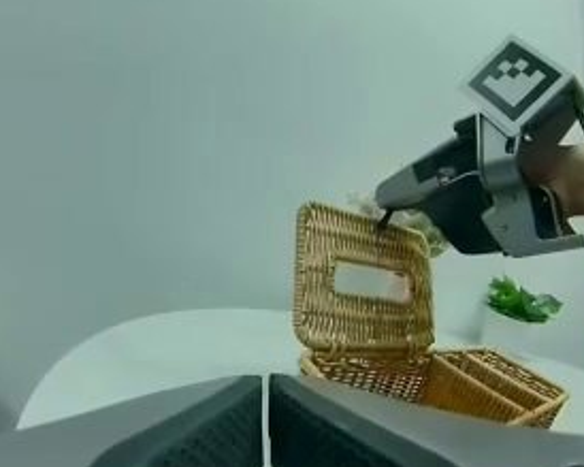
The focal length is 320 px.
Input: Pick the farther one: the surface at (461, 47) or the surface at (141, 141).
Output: the surface at (461, 47)
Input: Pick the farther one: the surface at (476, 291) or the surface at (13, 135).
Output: the surface at (476, 291)
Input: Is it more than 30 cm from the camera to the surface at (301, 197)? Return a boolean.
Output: true
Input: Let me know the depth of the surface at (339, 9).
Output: 62.1 cm
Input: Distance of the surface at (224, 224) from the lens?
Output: 63.3 cm
